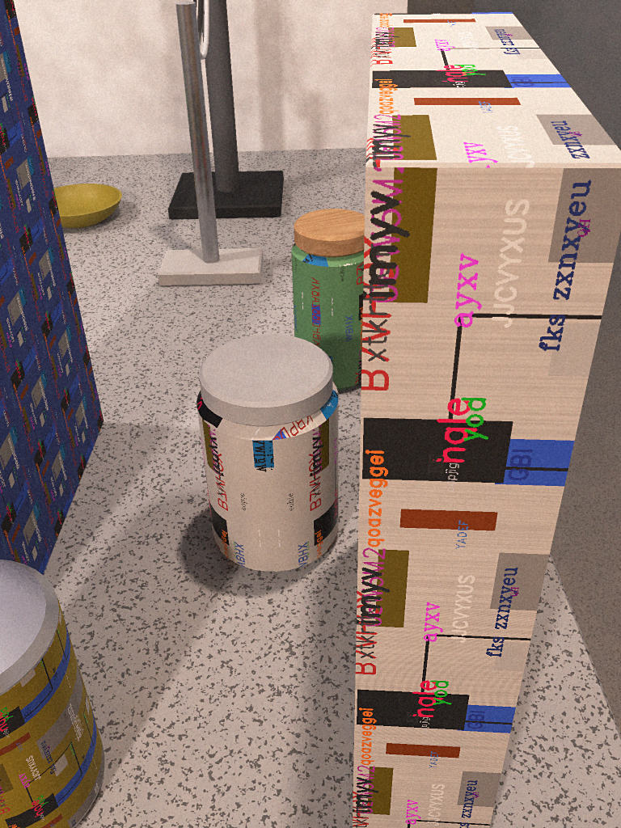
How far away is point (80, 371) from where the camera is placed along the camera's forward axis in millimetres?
531

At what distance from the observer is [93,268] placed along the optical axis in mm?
801

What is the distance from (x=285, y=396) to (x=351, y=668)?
14.4 centimetres

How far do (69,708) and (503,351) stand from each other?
0.23 metres

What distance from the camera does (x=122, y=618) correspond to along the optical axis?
0.43 metres

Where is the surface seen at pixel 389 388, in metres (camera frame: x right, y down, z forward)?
(0.020, -0.006, 0.198)

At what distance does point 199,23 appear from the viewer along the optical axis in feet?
2.37

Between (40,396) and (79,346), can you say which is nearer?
(40,396)

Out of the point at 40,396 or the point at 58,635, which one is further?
the point at 40,396

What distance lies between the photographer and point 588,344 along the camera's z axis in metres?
0.19

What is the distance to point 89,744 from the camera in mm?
336

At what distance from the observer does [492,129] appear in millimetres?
183

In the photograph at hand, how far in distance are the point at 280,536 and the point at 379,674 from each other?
0.18m

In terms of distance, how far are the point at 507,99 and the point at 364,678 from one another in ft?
0.61

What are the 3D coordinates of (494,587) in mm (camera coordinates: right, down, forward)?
(55, 52, 237)

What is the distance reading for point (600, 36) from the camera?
3475 mm

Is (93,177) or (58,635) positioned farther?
(93,177)

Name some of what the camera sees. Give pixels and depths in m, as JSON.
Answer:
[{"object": "bowl", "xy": [86, 203], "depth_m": 0.930}]
